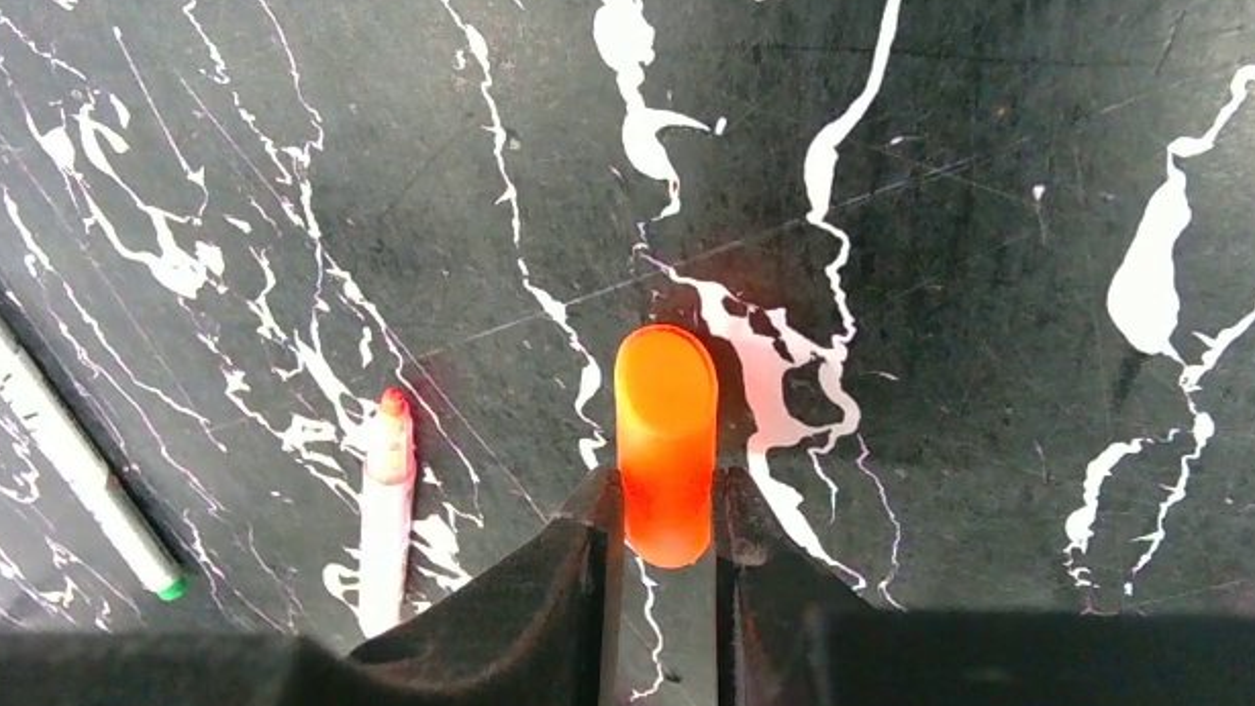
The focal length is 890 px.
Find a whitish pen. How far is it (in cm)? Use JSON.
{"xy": [7, 368], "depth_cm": 22.4}
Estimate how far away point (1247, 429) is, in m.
0.121
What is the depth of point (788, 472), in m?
0.158
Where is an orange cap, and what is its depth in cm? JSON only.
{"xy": [666, 380], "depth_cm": 13.6}
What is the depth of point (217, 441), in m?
0.224
